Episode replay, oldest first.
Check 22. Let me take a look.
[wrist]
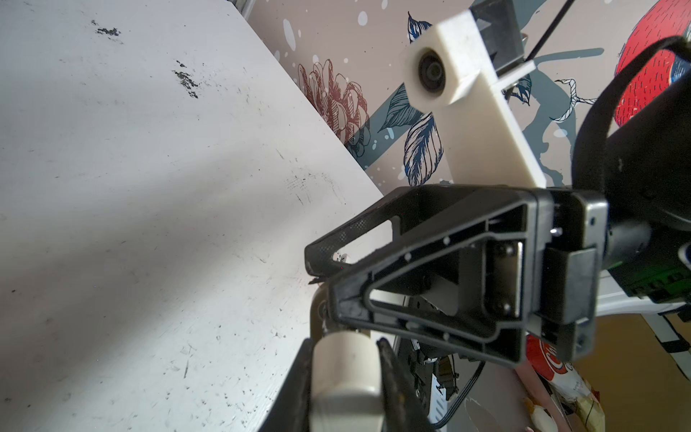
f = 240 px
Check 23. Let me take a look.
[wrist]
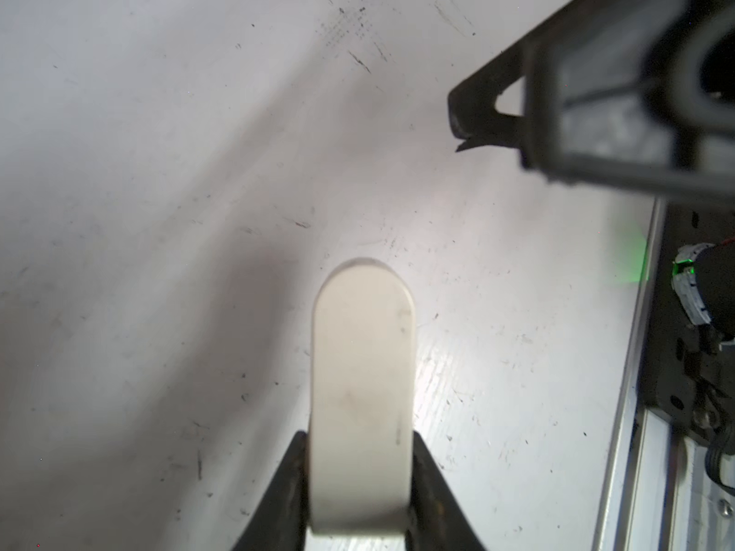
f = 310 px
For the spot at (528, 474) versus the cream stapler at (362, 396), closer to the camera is the cream stapler at (362, 396).
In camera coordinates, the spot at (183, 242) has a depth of 15.9 centimetres.
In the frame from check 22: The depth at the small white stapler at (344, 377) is 6.5 centimetres.
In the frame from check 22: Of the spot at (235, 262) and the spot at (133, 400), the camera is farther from the spot at (235, 262).
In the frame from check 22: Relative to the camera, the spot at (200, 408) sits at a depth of 19.7 centimetres.
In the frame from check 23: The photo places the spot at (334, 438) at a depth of 6.5 centimetres.
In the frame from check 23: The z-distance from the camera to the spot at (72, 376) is 13.4 centimetres.
